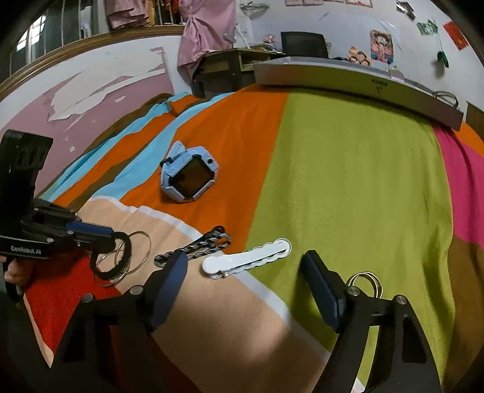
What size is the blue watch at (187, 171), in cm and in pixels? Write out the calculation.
Physical size ≈ 5.6 cm
Endpoints: (170, 197), (204, 147)
Size in pixels = √((204 - 170)² + (197 - 147)²) = 60 px
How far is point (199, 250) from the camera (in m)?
0.125
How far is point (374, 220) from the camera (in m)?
0.127
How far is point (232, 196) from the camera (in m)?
0.156
